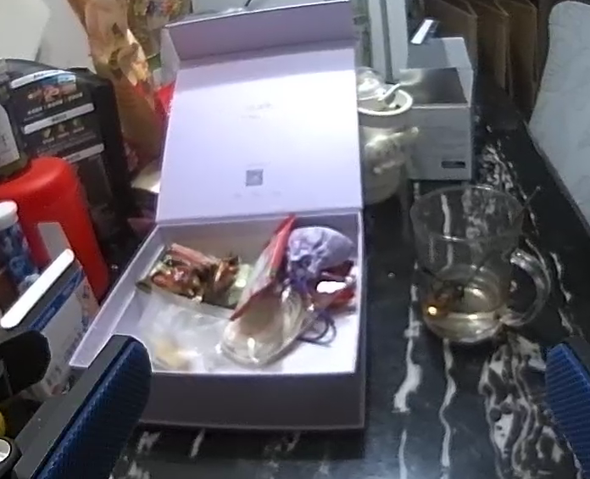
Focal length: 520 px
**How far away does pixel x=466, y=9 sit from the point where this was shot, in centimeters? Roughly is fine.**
Around 122 cm

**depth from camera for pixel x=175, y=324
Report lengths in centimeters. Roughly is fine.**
Around 43 cm

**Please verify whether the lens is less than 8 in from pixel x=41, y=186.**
No

